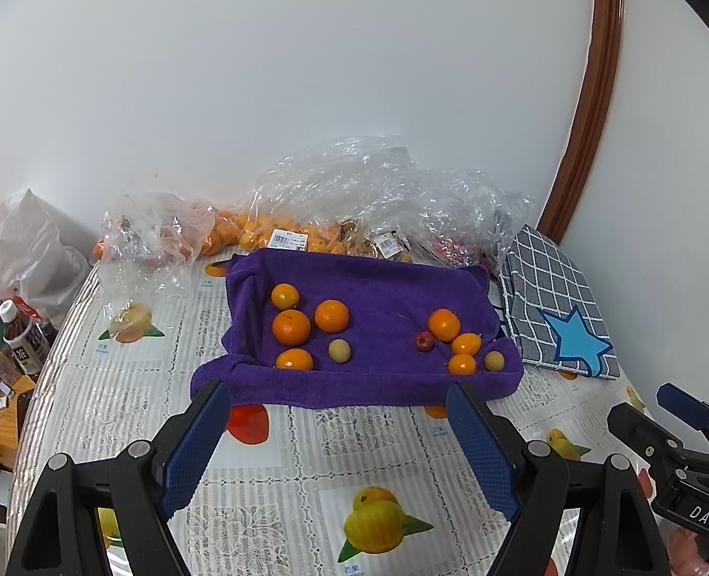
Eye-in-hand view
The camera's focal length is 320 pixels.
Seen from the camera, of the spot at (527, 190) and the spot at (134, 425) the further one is the spot at (527, 190).
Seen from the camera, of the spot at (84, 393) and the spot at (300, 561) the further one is the spot at (84, 393).
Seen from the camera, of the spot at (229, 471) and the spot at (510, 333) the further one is the spot at (510, 333).
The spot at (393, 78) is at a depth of forty-six centimetres.
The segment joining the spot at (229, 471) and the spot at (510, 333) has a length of forty-two centimetres.
